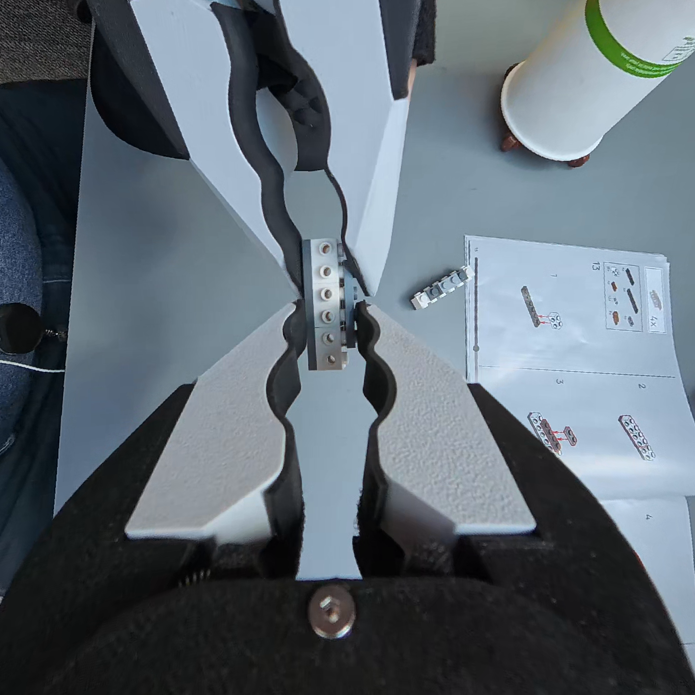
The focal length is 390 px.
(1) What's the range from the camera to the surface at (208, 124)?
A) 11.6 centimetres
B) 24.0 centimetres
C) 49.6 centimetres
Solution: A
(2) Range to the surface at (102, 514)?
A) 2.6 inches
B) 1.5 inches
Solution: A
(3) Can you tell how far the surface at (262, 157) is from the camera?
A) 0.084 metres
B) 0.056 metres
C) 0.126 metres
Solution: C
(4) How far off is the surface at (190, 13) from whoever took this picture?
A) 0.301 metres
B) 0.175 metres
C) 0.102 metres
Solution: C
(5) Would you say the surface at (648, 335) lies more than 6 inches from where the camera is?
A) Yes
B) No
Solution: A
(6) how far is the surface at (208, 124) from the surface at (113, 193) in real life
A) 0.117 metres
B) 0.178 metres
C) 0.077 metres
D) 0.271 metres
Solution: B
